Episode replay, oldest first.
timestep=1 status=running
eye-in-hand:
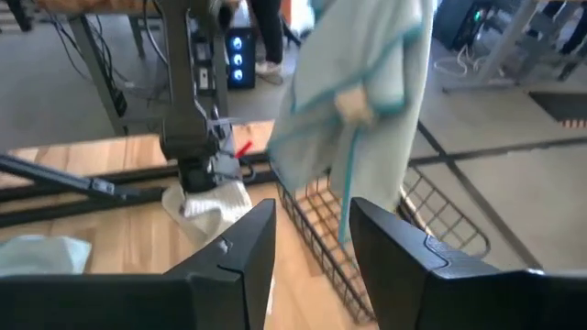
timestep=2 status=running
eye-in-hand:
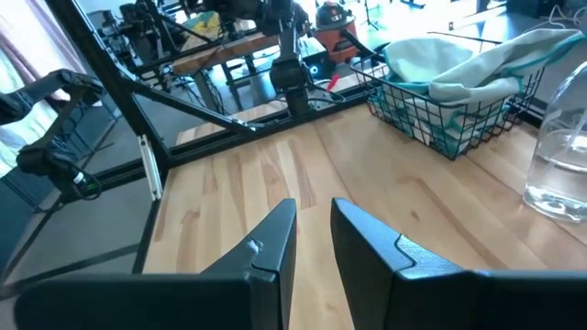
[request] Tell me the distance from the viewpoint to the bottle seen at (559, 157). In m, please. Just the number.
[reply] 0.34
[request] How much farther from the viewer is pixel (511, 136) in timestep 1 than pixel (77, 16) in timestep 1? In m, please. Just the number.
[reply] 0.96
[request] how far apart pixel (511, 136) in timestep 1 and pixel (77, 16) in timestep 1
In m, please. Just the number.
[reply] 2.75
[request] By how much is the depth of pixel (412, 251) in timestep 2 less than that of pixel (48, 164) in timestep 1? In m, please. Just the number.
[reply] 0.53
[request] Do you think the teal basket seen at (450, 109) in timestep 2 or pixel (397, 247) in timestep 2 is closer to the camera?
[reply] pixel (397, 247) in timestep 2
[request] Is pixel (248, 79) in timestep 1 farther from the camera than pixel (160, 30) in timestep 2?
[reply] yes
